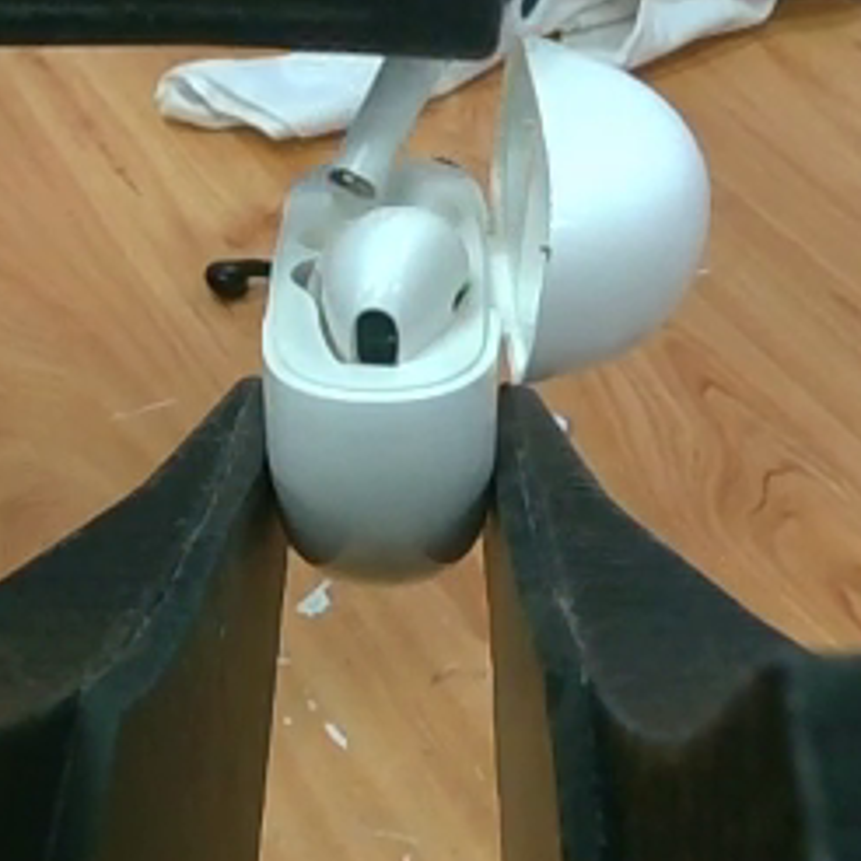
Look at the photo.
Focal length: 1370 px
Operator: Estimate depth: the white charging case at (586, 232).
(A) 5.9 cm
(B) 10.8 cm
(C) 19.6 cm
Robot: (B) 10.8 cm
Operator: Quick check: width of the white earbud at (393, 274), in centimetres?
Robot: 1.3 cm
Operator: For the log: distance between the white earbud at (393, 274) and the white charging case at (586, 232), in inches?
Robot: 0.7 in
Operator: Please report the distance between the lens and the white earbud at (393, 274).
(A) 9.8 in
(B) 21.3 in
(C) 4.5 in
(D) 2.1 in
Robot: (C) 4.5 in
